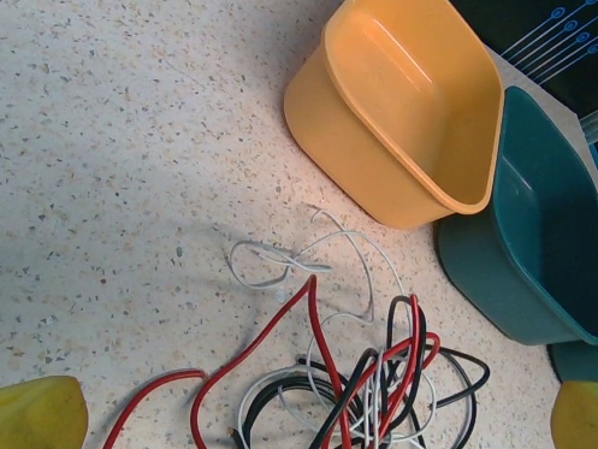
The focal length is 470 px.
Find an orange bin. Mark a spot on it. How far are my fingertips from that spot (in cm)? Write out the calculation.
Where the fingertips would meet: pixel (316, 405), depth ≈ 9.3 cm
Orange bin: pixel (395, 104), depth ≈ 42.8 cm
Ahead = object depth - fingertip depth = 42.8 - 9.3 = 33.5 cm
Right of the fingertips ≈ 7.6 cm
Down from the fingertips ≈ -15.2 cm
Total distance = √(ahead² + right² + down²) = √(33.5² + 7.6² + (-15.2)²) = 37.6 cm
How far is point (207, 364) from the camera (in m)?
0.23
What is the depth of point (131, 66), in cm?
26.5
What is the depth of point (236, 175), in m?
0.28
